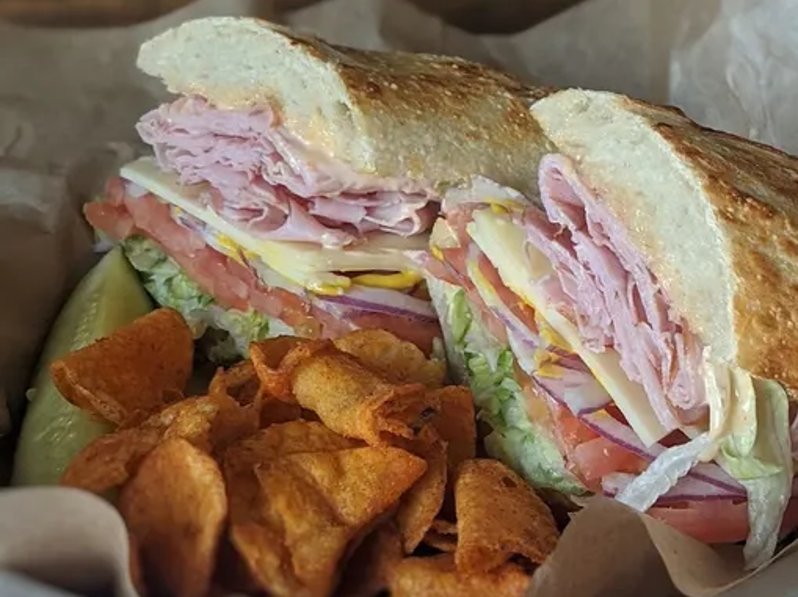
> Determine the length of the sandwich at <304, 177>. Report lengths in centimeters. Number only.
12.1
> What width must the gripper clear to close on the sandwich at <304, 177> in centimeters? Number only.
8.4
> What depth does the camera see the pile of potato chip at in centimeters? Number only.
42.5
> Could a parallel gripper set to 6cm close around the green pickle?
yes
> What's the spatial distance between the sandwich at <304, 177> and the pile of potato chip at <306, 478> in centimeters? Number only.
9.1
